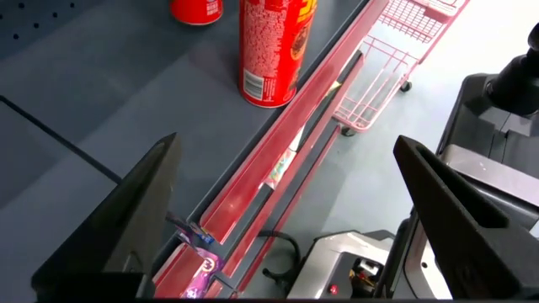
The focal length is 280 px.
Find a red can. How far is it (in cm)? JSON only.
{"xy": [275, 20], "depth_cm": 22.7}
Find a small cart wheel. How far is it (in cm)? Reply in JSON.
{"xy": [407, 85], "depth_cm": 165.7}
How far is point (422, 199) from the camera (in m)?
0.107
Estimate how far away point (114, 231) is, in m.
0.075
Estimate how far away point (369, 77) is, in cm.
164.9
